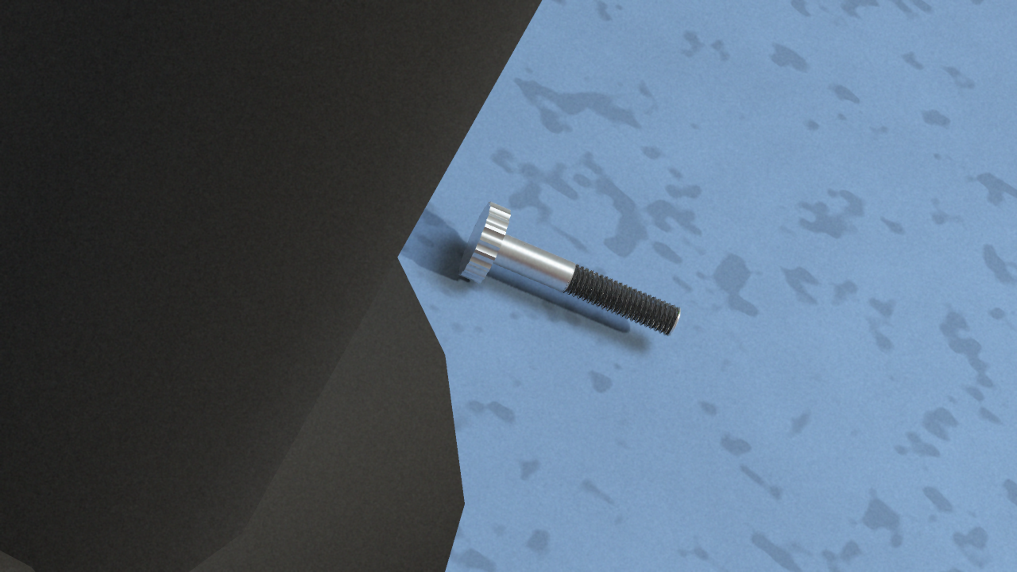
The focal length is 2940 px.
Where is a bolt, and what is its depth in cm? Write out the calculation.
Pixel: (558, 272)
Edge pixels: (470, 236), (676, 324)
Size in pixels = √((676 - 470)² + (324 - 236)²) = 224 px
Physical size ≈ 4.1 cm
Distance from the camera = focal length × physical size / size in pixels = 2940 × 4.1 / 224 = 53.8 cm
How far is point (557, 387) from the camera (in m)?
0.52
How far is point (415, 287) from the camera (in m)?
0.52
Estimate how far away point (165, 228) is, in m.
0.24
